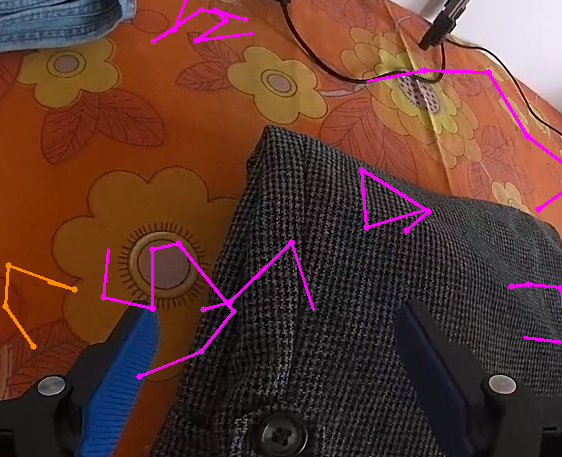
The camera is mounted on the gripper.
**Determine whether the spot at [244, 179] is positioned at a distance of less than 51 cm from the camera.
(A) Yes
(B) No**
(A) Yes

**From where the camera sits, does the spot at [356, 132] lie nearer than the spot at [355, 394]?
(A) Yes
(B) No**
(B) No

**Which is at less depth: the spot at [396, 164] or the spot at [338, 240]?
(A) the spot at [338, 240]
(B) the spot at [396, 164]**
(A) the spot at [338, 240]

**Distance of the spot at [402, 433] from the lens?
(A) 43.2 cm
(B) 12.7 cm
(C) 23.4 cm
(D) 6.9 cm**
(B) 12.7 cm

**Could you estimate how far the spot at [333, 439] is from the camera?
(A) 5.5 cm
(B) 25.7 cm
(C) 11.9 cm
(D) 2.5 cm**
(C) 11.9 cm

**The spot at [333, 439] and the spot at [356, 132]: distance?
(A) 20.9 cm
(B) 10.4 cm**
(A) 20.9 cm

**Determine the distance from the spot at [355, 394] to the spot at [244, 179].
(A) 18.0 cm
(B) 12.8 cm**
(B) 12.8 cm

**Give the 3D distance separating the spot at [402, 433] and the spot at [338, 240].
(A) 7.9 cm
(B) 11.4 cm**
(A) 7.9 cm

